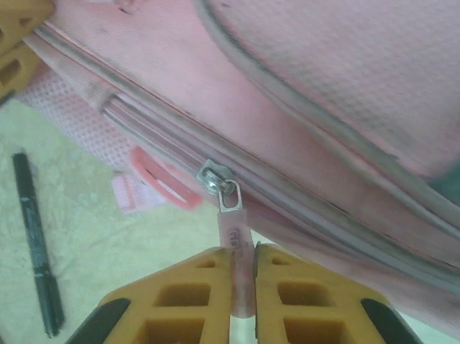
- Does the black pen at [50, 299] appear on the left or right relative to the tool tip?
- left
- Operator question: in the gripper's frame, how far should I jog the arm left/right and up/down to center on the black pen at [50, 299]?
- 14.8 cm to the left and 13.3 cm down
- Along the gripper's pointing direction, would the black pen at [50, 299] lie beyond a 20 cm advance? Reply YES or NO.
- NO
